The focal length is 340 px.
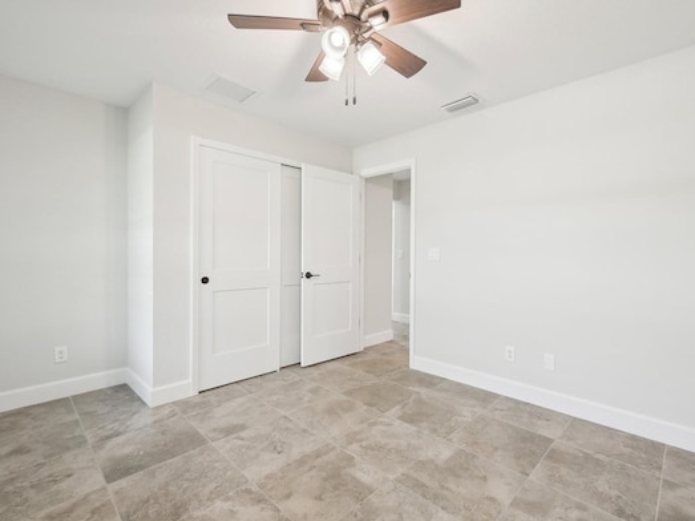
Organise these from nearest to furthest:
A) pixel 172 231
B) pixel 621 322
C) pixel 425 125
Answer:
pixel 621 322 → pixel 172 231 → pixel 425 125

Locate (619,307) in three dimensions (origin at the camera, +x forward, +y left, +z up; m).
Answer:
(2.19, -1.89, -0.32)

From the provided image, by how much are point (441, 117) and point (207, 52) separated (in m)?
2.01

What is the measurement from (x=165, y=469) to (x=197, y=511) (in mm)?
443

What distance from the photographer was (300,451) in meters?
2.09

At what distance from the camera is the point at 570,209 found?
2.40 metres

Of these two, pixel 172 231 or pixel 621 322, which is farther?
pixel 172 231

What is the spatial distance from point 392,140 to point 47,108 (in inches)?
119

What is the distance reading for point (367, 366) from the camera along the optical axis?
11.8 ft

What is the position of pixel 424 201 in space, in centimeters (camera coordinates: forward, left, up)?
(337, -80, 61)

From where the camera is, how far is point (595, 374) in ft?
7.55

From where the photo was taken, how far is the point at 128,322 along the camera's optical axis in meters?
3.25

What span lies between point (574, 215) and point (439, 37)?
159cm

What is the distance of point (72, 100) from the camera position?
2.97 m

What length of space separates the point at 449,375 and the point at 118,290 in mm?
3160

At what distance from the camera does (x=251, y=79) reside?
8.40 ft

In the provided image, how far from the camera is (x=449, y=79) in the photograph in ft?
7.94

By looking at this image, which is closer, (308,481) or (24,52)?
(308,481)

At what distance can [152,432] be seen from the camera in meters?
2.37

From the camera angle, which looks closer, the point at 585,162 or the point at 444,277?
the point at 585,162

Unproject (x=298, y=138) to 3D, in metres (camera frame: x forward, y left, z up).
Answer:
(3.59, 0.51, 1.30)

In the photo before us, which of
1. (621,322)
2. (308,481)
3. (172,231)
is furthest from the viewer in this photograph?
(172,231)

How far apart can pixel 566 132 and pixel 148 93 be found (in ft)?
10.9
